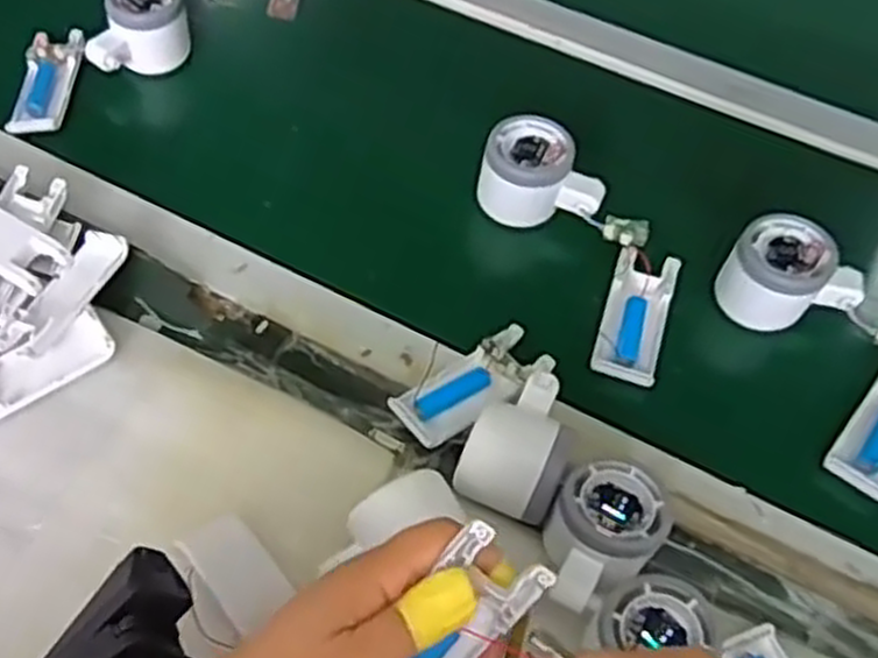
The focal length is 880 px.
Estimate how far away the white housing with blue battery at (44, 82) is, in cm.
67.3
